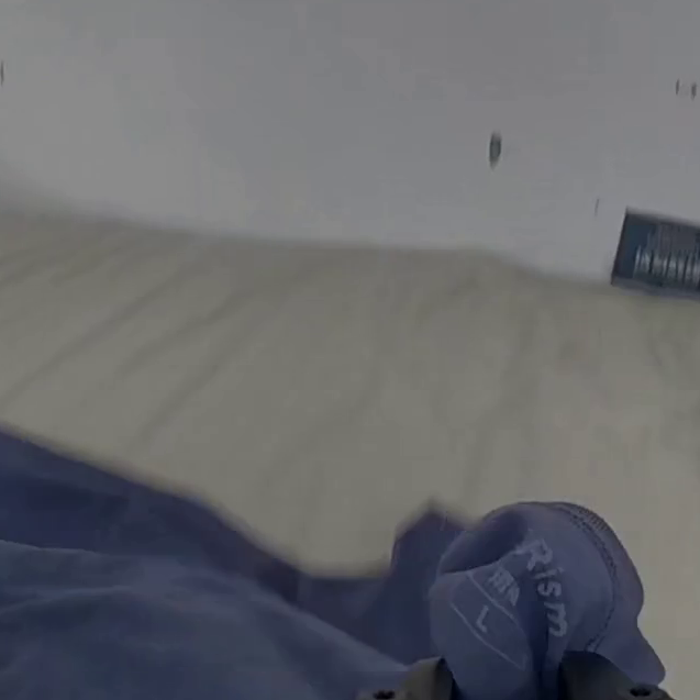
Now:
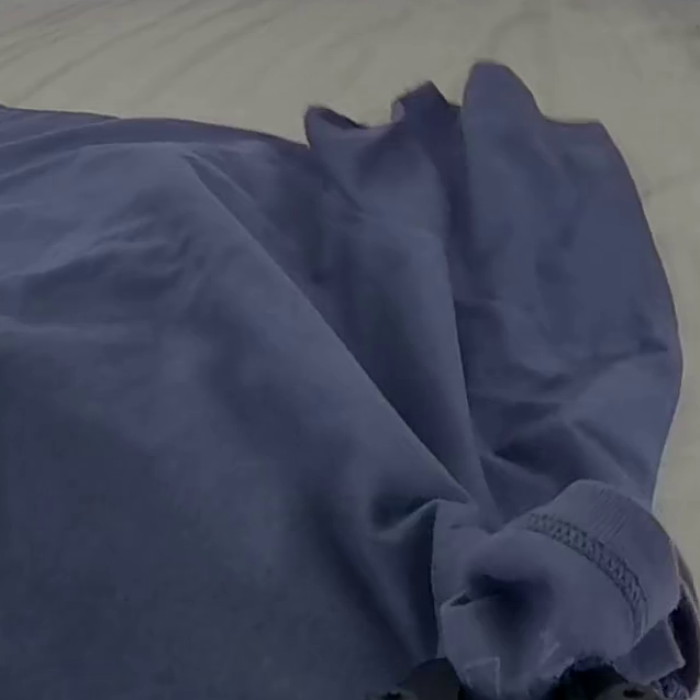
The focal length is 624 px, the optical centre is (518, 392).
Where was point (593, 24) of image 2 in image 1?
[583, 404]
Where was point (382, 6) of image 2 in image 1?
[338, 351]
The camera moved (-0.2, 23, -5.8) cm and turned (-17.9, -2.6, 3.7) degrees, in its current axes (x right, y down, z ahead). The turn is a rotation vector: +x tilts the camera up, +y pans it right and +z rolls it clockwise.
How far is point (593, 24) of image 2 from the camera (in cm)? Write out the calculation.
Match in image 1: (583, 404)
Lens distortion: too large to triangulate
Estimated depth ≈ 60.1 cm
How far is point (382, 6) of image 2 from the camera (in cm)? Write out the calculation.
Match in image 1: (338, 351)
Lens distortion: too large to triangulate
Estimated depth ≈ 61.3 cm
